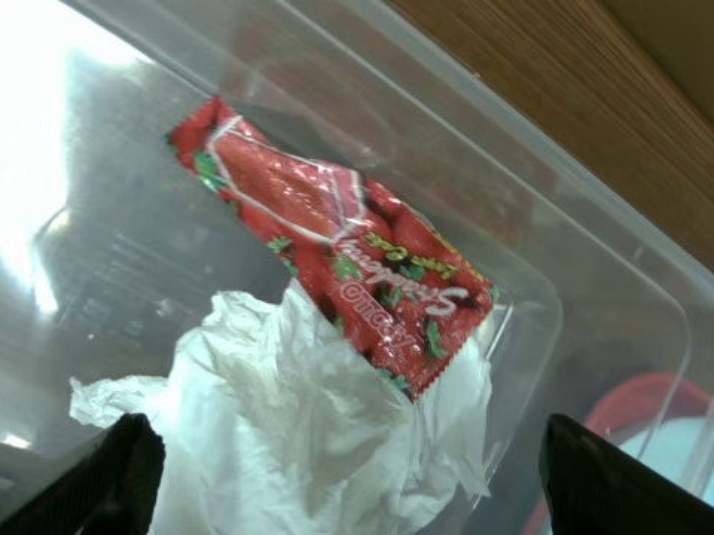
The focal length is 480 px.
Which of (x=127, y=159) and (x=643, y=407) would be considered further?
(x=643, y=407)

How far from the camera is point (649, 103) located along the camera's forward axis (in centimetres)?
25.6

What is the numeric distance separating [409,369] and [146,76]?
0.492ft

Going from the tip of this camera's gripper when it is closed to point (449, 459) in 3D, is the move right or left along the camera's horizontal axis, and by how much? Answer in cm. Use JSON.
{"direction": "right", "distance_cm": 4.0}

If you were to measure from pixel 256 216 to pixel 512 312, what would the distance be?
133 millimetres

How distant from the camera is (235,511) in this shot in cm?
15.3

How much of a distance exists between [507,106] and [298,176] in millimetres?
114

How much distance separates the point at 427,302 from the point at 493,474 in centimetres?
11.3

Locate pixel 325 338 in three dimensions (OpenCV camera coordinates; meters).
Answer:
(-0.012, 0.027, 0.182)

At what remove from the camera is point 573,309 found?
250 millimetres

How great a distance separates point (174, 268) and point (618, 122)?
230mm

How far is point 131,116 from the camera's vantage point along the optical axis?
17.9 centimetres

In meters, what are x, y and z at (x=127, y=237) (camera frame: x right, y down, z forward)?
(-0.088, -0.012, 0.182)

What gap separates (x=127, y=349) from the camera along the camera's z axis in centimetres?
18.6

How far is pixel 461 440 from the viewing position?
0.661 feet

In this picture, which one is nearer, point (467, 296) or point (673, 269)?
point (467, 296)

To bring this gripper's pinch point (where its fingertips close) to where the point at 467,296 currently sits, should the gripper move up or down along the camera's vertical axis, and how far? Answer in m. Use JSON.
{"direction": "up", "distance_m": 0.023}

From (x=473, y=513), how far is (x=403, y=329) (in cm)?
11.9

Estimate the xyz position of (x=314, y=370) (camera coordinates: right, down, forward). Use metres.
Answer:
(-0.015, 0.038, 0.175)

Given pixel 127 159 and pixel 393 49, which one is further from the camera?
pixel 393 49

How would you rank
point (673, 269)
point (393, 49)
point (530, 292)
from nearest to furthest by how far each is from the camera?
point (393, 49) < point (530, 292) < point (673, 269)

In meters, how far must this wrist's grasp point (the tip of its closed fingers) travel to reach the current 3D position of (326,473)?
0.075

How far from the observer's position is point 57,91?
17.3 centimetres

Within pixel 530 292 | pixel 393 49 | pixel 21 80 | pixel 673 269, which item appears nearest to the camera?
pixel 21 80

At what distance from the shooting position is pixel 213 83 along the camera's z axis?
18.8 cm

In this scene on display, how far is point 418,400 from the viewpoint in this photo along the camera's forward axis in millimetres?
189

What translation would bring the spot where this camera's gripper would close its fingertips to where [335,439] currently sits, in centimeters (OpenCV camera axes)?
(-0.5, 2.5, 7.1)
